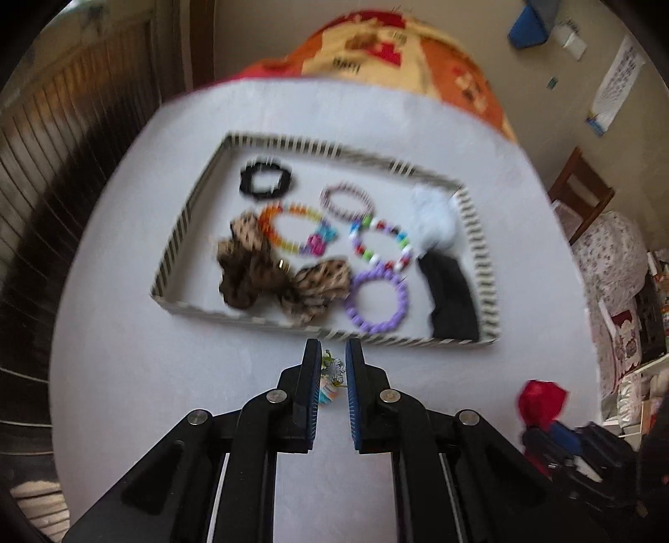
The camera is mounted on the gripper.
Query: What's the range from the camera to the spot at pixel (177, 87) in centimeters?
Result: 43.4 cm
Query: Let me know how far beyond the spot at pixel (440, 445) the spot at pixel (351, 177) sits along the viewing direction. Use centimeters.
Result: 25.2 cm
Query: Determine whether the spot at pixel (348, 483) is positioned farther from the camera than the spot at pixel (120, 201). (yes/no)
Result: No
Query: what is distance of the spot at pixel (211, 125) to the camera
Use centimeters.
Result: 29.8 cm
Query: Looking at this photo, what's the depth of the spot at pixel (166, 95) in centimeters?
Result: 40.5 cm
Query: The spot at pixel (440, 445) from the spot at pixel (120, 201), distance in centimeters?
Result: 38.0 cm
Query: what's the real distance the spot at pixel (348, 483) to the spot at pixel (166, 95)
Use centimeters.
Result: 79.4 cm
